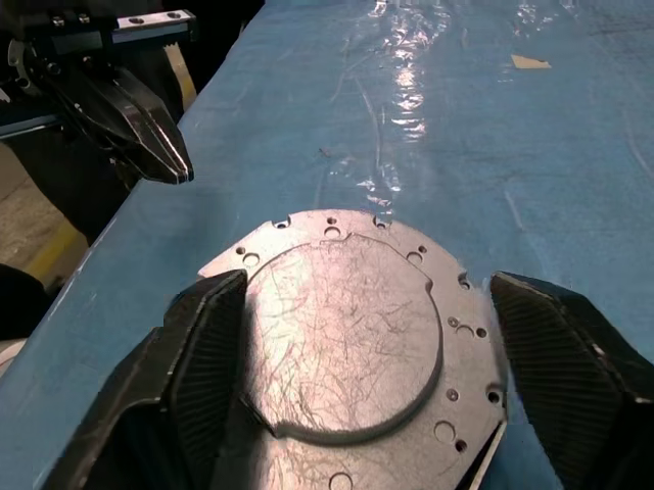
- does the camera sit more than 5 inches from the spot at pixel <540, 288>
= no
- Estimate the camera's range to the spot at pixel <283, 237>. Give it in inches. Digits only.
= 4.6
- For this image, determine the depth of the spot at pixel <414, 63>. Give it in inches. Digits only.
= 12.8
